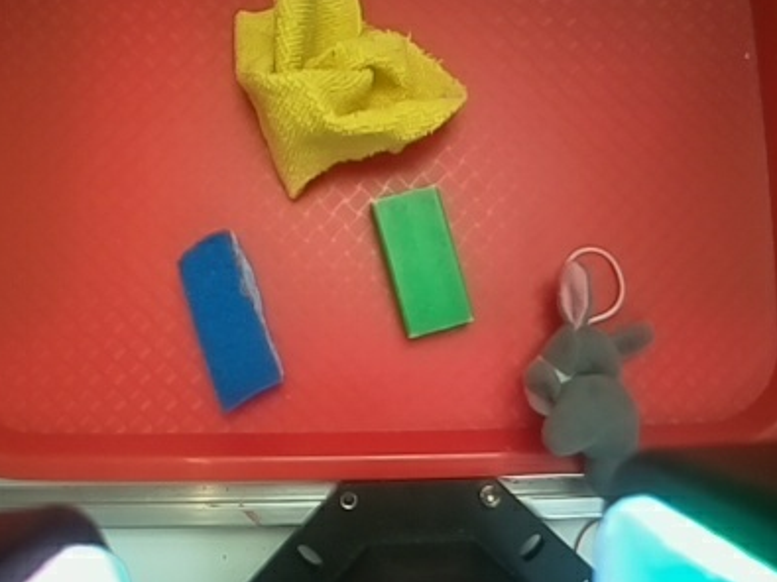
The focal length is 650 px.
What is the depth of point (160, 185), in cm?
29.2
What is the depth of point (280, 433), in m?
0.287
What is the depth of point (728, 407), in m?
0.292
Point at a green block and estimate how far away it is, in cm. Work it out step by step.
Location: (414, 229)
Edges: (404, 194), (441, 328)
Size in pixels = √((441 - 404)² + (328 - 194)²) = 139 px
True size ≈ 6.0 cm
Depth = focal length × true size / size in pixels = 650 × 6.0 / 139 = 28.1 cm
